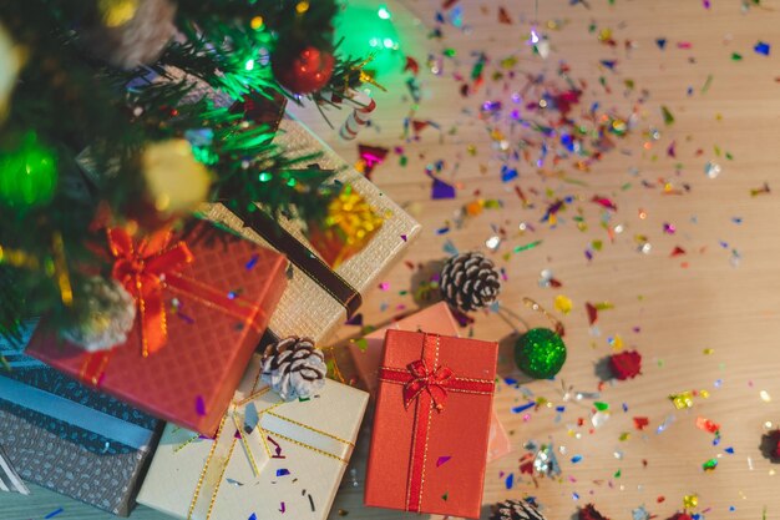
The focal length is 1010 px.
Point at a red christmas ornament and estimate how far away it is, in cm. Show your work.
Pixel: (304, 70)
Edge pixels: (274, 75), (334, 64)
Size in the image = √((334 - 274)² + (75 - 64)²) = 61 px
Actual size ≈ 3.7 cm
Distance from the camera = focal length · actual size / size in the image = 1010 · 3.7 / 61 = 61.3 cm
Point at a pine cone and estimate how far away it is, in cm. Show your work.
Pixel: (102, 316)
Edge pixels: (85, 349), (117, 282)
Size in the image = √((117 - 85)² + (349 - 282)²) = 74 px
Actual size ≈ 4.4 cm
Distance from the camera = focal length · actual size / size in the image = 1010 · 4.4 / 74 = 60.1 cm
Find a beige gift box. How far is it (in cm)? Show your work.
Pixel: (355, 269)
Edge pixels: (320, 339), (335, 155)
Size in the image = √((335 - 320)² + (339 - 155)²) = 185 px
Actual size ≈ 13.8 cm
Distance from the camera = focal length · actual size / size in the image = 1010 · 13.8 / 185 = 75.3 cm
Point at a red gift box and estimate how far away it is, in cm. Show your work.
Pixel: (181, 324)
Edge pixels: (101, 389), (268, 250)
Size in the image = √((268 - 101)² + (389 - 250)²) = 217 px
Actual size ≈ 14.2 cm
Distance from the camera = focal length · actual size / size in the image = 1010 · 14.2 / 217 = 66.1 cm
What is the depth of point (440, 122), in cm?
85.0
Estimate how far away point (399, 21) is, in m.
0.857
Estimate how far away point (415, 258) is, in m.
0.834
